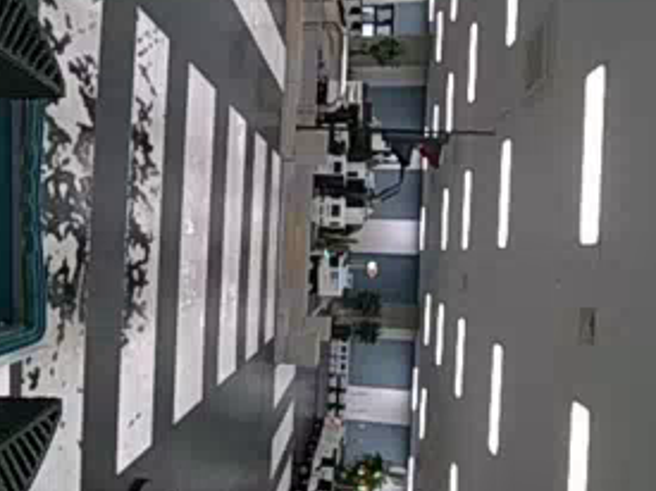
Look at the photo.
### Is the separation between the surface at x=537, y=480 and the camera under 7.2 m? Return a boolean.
true

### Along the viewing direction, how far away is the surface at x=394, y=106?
13.95 m

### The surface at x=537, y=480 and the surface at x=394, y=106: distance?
10.84 m

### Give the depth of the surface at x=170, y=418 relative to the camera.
3.01 m

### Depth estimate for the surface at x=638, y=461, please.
3.16 m

